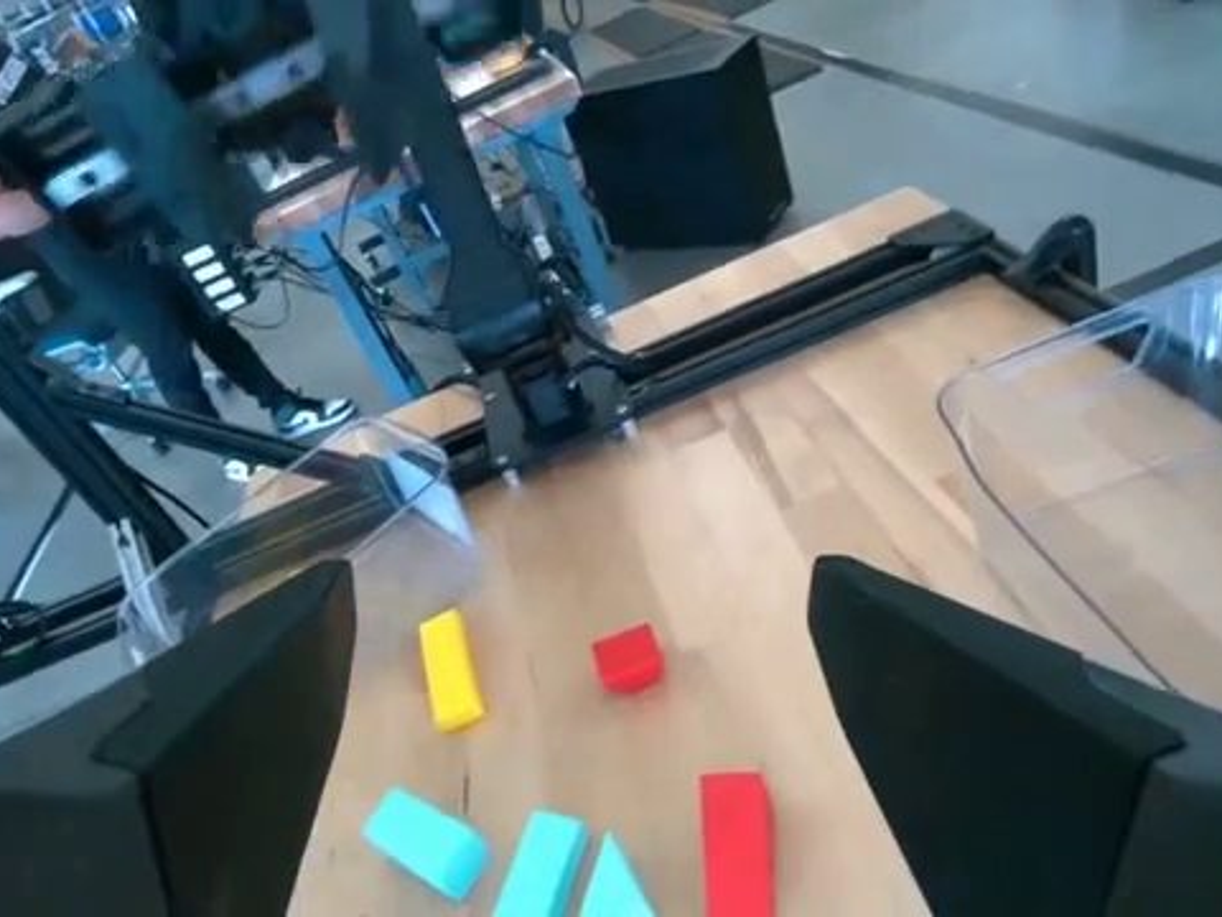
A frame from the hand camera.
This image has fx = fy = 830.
Scanning upward from the bottom edge of the image, which of the mint-green block at [428, 841] or the yellow arched block at [451, 676] do you hit last?
The yellow arched block
Does a tool sliding straight from the red block at [739, 826] to the mint-green block at [428, 841] move toward the image's right edge?
No
Which way, right or left, would the red block at [739, 826] travel in the picture if someone kicked it straight at the yellow arched block at [451, 676]?
Left
